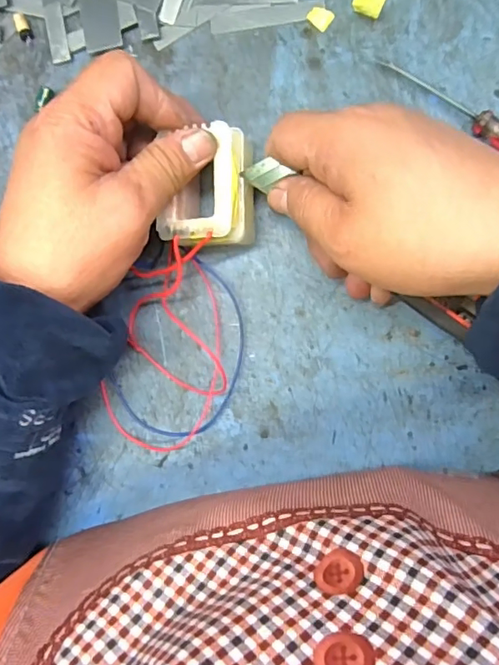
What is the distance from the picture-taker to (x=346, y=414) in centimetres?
29.8

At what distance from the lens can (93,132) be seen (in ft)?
0.75

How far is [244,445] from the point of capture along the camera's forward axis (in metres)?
0.30

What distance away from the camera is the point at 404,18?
283mm

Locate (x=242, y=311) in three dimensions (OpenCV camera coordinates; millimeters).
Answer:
(-4, -12, 302)

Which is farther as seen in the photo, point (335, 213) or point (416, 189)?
point (335, 213)

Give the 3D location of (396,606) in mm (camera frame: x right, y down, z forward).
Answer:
(45, 84, 166)

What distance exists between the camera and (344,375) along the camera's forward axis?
0.30m

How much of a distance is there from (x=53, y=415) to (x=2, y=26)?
238 mm

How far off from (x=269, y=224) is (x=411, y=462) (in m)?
0.15

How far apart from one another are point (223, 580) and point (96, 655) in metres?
0.05

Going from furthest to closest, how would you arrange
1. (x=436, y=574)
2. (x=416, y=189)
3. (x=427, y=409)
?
1. (x=427, y=409)
2. (x=416, y=189)
3. (x=436, y=574)

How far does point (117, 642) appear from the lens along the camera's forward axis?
7.39 inches

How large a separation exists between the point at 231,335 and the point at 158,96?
0.437ft

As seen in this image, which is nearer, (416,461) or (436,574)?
(436,574)

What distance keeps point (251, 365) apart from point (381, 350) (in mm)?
74

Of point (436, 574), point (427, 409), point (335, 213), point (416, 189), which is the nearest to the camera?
point (436, 574)

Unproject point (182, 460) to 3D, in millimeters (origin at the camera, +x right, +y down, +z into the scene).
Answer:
(-39, 74, 311)

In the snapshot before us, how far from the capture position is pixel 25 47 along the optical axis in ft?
1.02

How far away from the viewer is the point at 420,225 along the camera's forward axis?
200 mm

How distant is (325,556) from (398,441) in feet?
0.39

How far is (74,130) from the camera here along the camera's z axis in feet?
0.73

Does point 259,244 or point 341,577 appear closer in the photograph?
point 341,577
